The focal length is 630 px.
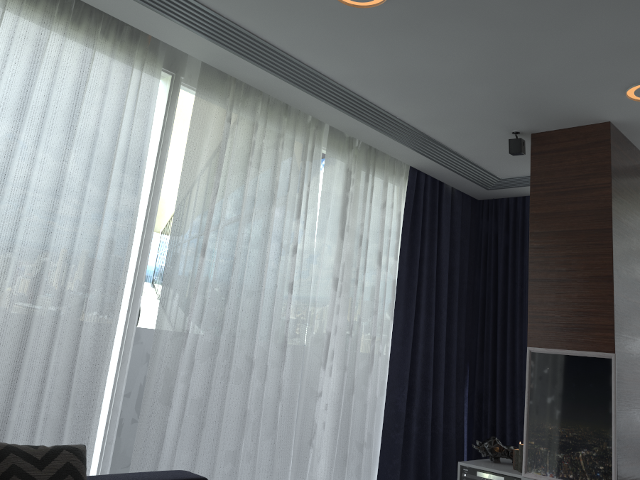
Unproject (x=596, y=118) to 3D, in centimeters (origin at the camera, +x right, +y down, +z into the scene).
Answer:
(165, -72, 365)

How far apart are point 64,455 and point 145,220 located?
1414mm

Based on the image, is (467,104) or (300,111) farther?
(300,111)

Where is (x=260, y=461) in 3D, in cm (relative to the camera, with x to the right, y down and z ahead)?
(-34, 128, 380)

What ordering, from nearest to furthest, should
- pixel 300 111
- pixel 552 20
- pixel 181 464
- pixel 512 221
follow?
1. pixel 552 20
2. pixel 181 464
3. pixel 300 111
4. pixel 512 221

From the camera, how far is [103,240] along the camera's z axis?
3.15 m

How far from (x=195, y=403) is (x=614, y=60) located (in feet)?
9.07

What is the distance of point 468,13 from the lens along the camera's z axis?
2.67m

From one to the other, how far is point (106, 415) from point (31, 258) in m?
0.89

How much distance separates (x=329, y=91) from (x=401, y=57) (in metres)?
0.64

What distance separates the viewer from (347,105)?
3.86m

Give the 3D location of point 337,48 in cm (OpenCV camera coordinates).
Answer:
(9, -98, 314)

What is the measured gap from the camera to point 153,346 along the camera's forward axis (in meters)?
3.26

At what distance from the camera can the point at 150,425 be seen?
10.7ft

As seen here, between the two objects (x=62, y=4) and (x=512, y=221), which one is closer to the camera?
(x=62, y=4)

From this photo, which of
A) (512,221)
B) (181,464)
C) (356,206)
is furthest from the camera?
(512,221)

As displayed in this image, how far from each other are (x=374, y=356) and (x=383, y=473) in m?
0.81

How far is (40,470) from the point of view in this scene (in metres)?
2.17

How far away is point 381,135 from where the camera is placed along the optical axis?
14.2 ft

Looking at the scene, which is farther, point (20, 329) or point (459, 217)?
point (459, 217)

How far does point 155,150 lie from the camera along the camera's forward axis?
11.4 ft

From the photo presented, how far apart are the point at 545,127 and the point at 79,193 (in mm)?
2751

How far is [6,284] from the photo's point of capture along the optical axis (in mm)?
2793
